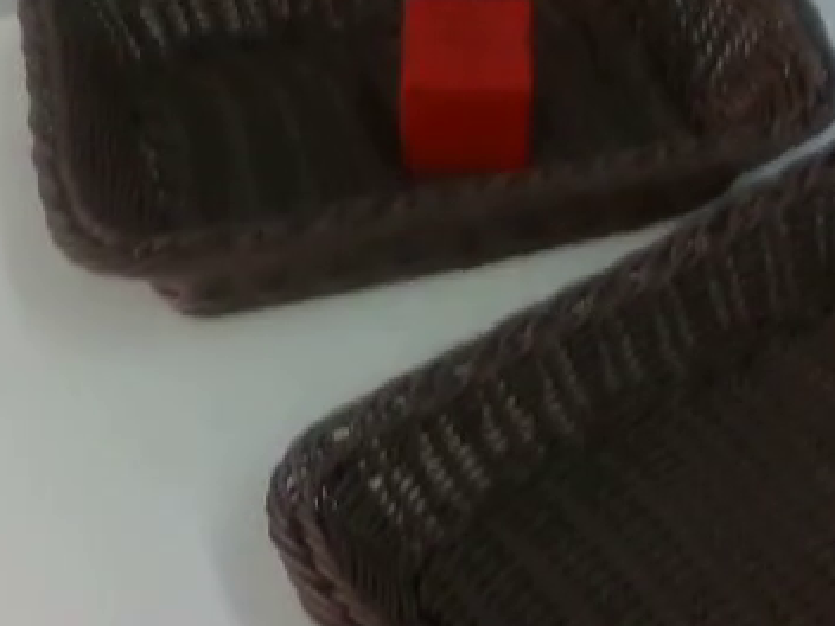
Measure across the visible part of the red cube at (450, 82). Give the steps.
Real size ≈ 4.8 cm
Endpoints: (402, 82), (532, 82)
Size in pixels = 532 - 402 = 130 px
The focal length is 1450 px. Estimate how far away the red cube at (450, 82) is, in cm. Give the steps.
Distance = focal length · real size / size in pixels = 1450 · 4.8 / 130 = 53.5 cm
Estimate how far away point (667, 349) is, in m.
0.509
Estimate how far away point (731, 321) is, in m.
0.518
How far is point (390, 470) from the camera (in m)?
0.472
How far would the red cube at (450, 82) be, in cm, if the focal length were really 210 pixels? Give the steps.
Distance = focal length · real size / size in pixels = 210 · 4.8 / 130 = 7.8 cm
